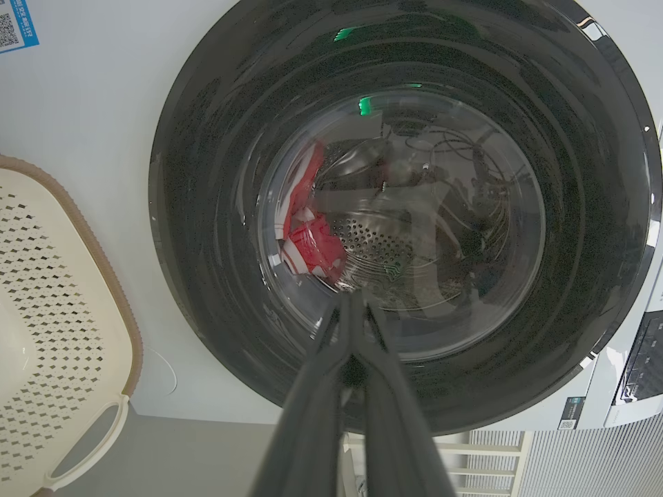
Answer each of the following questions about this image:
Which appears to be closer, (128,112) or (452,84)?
(452,84)

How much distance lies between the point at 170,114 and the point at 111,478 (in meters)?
0.572

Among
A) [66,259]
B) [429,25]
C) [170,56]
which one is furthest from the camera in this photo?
[66,259]

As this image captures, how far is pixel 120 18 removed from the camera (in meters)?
0.268

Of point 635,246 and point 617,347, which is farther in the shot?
point 617,347

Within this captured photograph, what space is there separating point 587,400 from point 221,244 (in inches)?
18.09

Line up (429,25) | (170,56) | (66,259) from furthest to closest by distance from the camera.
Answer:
(66,259)
(170,56)
(429,25)

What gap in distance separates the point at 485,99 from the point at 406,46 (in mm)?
74

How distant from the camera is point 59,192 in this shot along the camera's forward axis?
1.075ft

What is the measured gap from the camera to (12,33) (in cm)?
29.5

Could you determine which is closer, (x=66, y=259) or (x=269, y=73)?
(x=269, y=73)

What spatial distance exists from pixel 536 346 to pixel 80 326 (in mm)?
487

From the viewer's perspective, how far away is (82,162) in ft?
1.131

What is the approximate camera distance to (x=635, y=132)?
0.703 ft

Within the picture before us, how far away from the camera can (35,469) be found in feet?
0.998

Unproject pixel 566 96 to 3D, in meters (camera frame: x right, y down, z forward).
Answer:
(0.162, -0.105, 0.216)

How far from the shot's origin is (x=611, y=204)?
0.790 feet

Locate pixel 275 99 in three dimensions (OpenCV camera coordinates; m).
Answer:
(-0.042, -0.114, 0.258)

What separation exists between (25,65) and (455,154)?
394mm

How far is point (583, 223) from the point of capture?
26.3 cm

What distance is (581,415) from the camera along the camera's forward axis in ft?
1.313

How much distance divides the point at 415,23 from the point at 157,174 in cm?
23.5

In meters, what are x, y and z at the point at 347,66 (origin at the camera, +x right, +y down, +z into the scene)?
(0.011, -0.132, 0.241)
